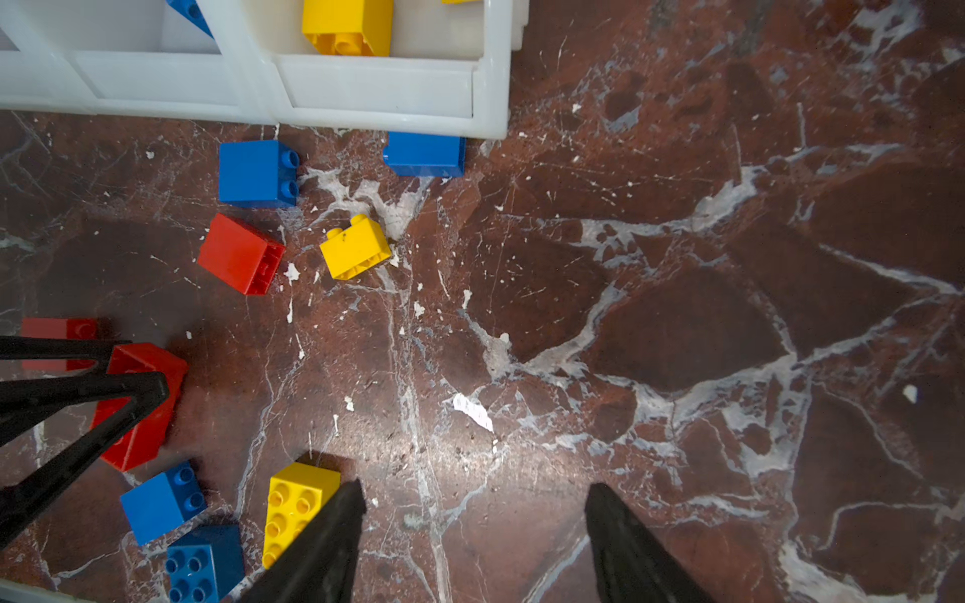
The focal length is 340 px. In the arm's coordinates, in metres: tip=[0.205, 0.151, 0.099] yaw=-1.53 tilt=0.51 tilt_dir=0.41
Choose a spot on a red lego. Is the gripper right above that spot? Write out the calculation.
Red lego: at (239, 256)
Where the gripper would land: (501, 402)
Gap right in the image ≈ -0.148 m
Gap up in the image ≈ 0.076 m
Image right, in the arm's axes = (cos(yaw), sin(yaw)) = (cos(-1.53), sin(-1.53)) = (0.041, -0.999)
Image up, in the arm's axes = (-sin(yaw), cos(yaw)) = (0.999, 0.041)
Move = gap right × image right + gap up × image up = -0.148 × (0.041, -0.999) + 0.076 × (0.999, 0.041) = (0.070, 0.151) m
New position = tip + move = (0.205, 0.151) + (0.070, 0.151) = (0.275, 0.302) m
Distance to move = √(0.070² + 0.151²) = 0.166 m
Lined up (within 0.02 m)? 0.166 ≥ 0.02, so no
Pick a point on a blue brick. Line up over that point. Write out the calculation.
Blue brick: at (166, 501)
Where the gripper would land: (501, 402)
Gap right in the image ≈ -0.202 m
Gap up in the image ≈ -0.062 m
Image right, in the arm's axes = (cos(yaw), sin(yaw)) = (cos(-1.53), sin(-1.53)) = (0.041, -0.999)
Image up, in the arm's axes = (-sin(yaw), cos(yaw)) = (0.999, 0.041)
Move = gap right × image right + gap up × image up = -0.202 × (0.041, -0.999) + (-0.062) × (0.999, 0.041) = (-0.070, 0.199) m
New position = tip + move = (0.205, 0.151) + (-0.070, 0.199) = (0.135, 0.350) m
Distance to move = √((-0.070)² + 0.199²) = 0.211 m
Lined up before the move (within 0.02 m)? 0.211 ≥ 0.02, so no
